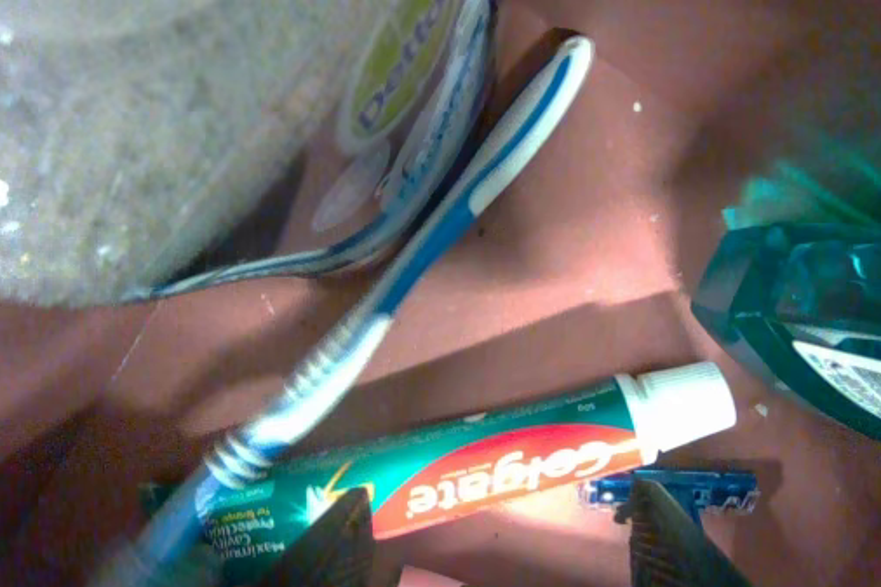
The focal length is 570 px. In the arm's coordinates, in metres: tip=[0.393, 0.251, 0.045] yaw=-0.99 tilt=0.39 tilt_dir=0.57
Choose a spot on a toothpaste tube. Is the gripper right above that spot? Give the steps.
Toothpaste tube: pixel (470, 462)
Going straight down, the gripper lands at: (478, 455)
Offset right in the image: about -0.002 m
Offset up in the image: about -0.001 m
Image right, in the arm's axes = (cos(yaw), sin(yaw)) = (cos(-0.99), sin(-0.99)) = (0.549, -0.836)
Image up, in the arm's axes = (-sin(yaw), cos(yaw)) = (0.836, 0.549)
Move = offset right * image right + offset up * image up = -0.002 * (0.549, -0.836) + (-0.001) * (0.836, 0.549) = (-0.002, 0.001) m
Goal = tip + move = (0.393, 0.251) + (-0.002, 0.001) = (0.391, 0.252) m
Length of the move = sqrt((-0.002)^2 + 0.001^2) = 0.002 m
Lined up (within 0.02 m)? 0.002 < 0.02, so yes
